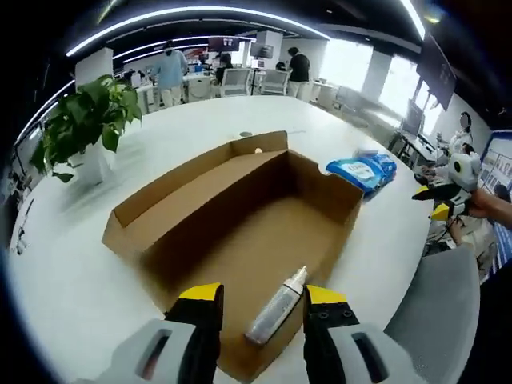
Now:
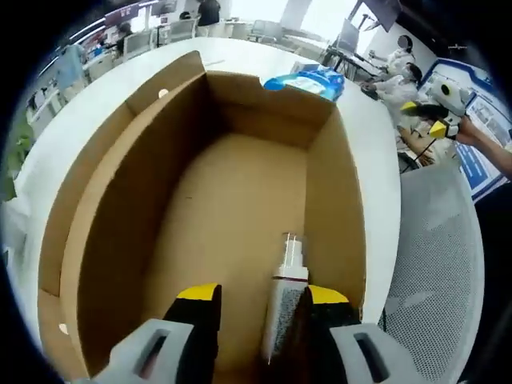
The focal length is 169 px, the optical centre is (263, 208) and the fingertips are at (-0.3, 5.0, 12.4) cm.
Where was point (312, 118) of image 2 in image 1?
[347, 200]
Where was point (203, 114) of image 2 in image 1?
[279, 177]
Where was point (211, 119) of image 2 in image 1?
[284, 181]
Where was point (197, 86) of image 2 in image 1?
[280, 158]
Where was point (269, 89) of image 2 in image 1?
[326, 172]
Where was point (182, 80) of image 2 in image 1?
[272, 148]
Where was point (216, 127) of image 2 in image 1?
[284, 188]
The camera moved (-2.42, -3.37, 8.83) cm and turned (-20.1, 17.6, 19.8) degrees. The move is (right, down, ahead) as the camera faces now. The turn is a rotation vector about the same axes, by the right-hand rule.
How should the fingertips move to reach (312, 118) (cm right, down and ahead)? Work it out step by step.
In image 1: (347, 200)
Lens distortion: too large to triangulate
Estimated depth ≈ 17.0 cm
Right of the camera ≈ 5.7 cm
Down from the camera ≈ -10.5 cm
From the fingertips = (right, down, depth) - fingertips = (5.7, -10.5, 17.0) - (-0.3, 5.0, 12.4) = (6.0, -15.5, 4.6) cm
Is that point where the fingertips would close? no
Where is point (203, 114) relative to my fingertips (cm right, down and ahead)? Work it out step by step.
In image 1: (279, 177)
Lens distortion: too large to triangulate
Estimated depth ≈ 17.1 cm
Right of the camera ≈ -7.2 cm
Down from the camera ≈ -11.4 cm
From the fingertips = (right, down, depth) - fingertips = (-7.2, -11.4, 17.1) - (-0.3, 5.0, 12.4) = (-6.9, -16.4, 4.7) cm
Is that point where the fingertips would close? no
